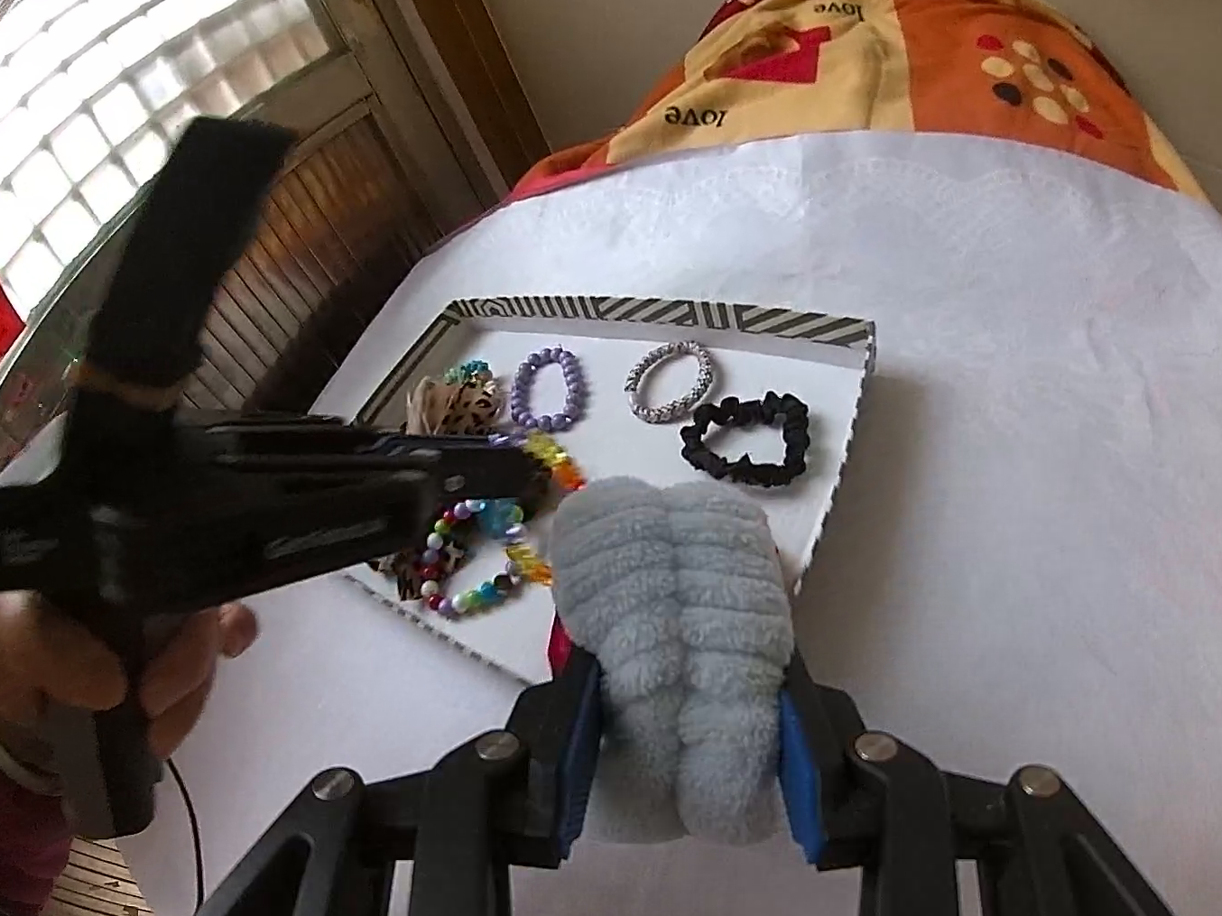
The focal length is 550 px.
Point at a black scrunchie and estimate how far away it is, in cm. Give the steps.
Pixel: (726, 413)
Edge pixels: (683, 443), (809, 437)
Size in pixels = √((809 − 683)² + (443 − 437)²) = 126 px
Actual size ≈ 6.4 cm
Distance from the camera = focal length × actual size ÷ size in pixels = 550 × 6.4 ÷ 126 = 27.9 cm
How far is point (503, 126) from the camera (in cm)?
65.3
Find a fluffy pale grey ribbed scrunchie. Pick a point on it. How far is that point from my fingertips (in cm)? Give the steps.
Where the fingertips would meet: at (682, 650), depth ≈ 12.9 cm
Fluffy pale grey ribbed scrunchie: at (665, 580), depth ≈ 10.7 cm
Ahead = object depth − fingertip depth = 10.7 − 12.9 = -2.2 cm
Right of the fingertips ≈ -0.4 cm
Down from the fingertips ≈ -2.0 cm
Total distance = √(ahead² + right² + down²) = √((-2.2)² + (-0.4)² + (-2.0)²) = 3.0 cm
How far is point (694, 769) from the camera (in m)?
0.091
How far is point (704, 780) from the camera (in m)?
0.089
